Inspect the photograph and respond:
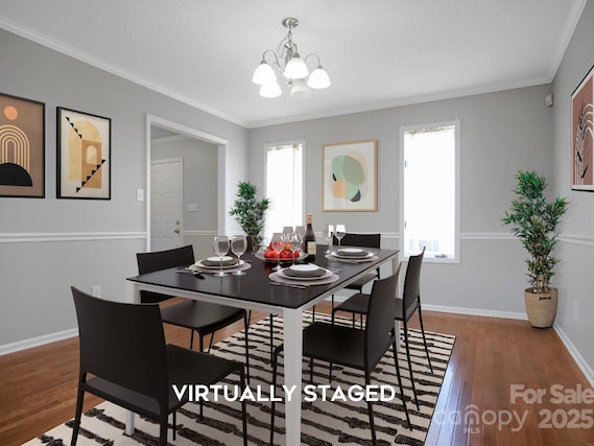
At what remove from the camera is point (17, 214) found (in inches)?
102

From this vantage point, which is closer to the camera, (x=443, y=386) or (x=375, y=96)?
(x=443, y=386)

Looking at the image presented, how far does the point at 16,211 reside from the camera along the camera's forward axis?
2.59 metres

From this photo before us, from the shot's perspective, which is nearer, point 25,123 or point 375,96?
point 25,123

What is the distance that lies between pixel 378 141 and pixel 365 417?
341 centimetres

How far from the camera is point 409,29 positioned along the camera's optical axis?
2.71 m

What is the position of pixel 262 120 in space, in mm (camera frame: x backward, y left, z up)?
(-5163, 529, 1560)

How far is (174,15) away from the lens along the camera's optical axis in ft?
8.05

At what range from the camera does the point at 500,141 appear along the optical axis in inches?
151

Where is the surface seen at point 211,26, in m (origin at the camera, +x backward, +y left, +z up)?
(-2.61, 0.67, 1.52)

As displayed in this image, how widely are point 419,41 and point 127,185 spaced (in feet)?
10.0

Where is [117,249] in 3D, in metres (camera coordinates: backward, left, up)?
(-3.34, 1.80, -0.26)

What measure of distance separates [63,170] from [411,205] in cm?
373

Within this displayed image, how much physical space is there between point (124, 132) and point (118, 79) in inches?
20.2

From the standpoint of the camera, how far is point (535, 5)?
2.43 meters

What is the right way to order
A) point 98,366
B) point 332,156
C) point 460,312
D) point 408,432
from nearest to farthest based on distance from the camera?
point 98,366 → point 408,432 → point 460,312 → point 332,156

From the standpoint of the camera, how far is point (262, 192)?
5194mm

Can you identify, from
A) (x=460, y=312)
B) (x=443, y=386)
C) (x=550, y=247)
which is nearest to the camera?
(x=443, y=386)

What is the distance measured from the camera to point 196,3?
233 cm

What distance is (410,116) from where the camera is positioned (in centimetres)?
426

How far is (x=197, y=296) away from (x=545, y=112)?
4046mm

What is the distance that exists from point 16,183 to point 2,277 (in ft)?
2.41

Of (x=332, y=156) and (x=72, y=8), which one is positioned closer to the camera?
(x=72, y=8)
